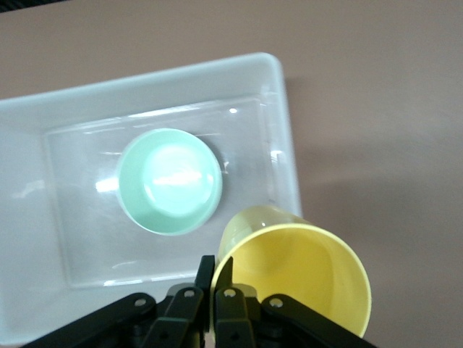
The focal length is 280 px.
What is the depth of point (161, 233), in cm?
34.3
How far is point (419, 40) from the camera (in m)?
0.335
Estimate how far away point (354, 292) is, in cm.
15.2
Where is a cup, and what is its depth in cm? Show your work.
Position in the image: (169, 173)
Edge pixels: (169, 128), (169, 234)
Apparent span = 234 - 128 = 106 px
Actual span ~ 13.1 cm
Distance from the camera = focal length * actual span / apparent span = 280 * 13.1 / 106 = 34.6 cm
